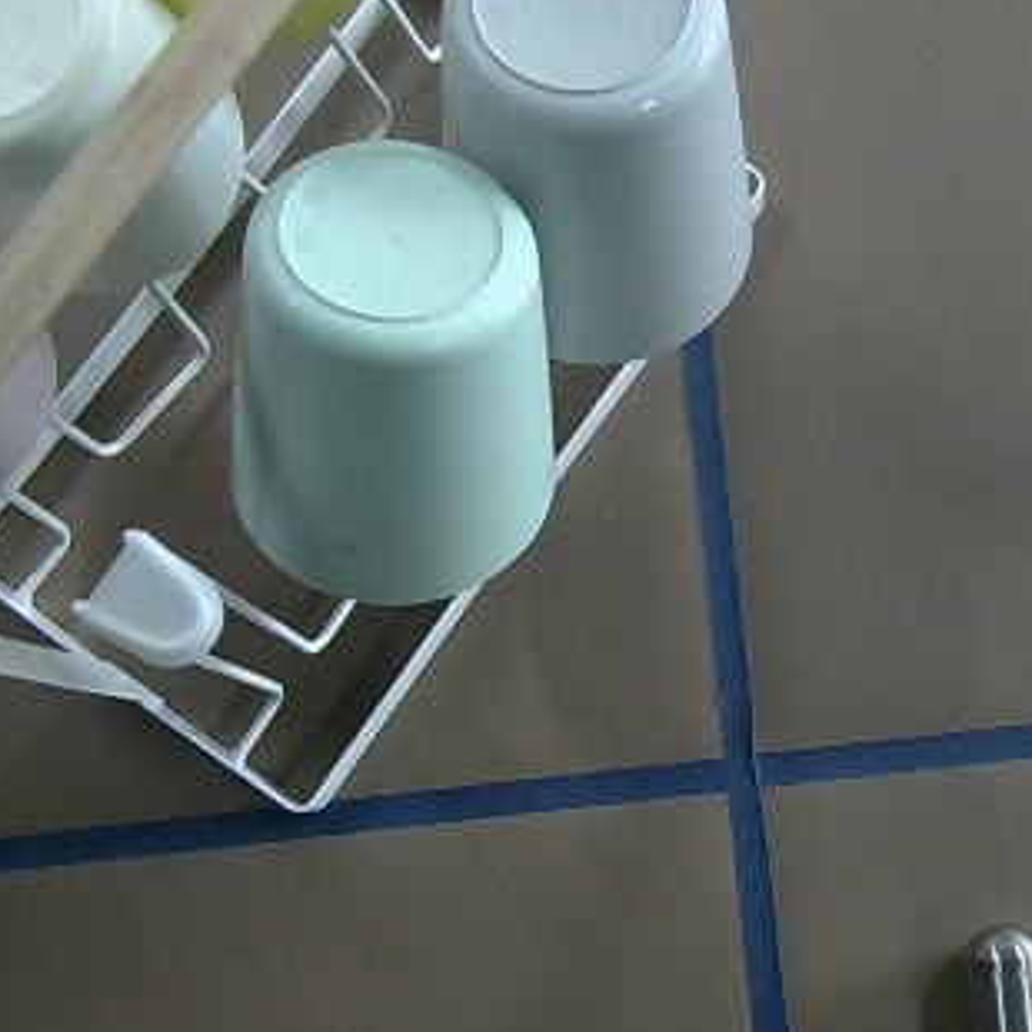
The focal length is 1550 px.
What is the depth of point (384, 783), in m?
0.441
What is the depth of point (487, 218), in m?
0.307
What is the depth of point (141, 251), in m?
0.368
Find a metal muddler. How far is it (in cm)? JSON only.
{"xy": [1007, 967], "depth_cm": 41.8}
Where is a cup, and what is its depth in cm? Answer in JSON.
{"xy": [391, 384], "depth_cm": 29.9}
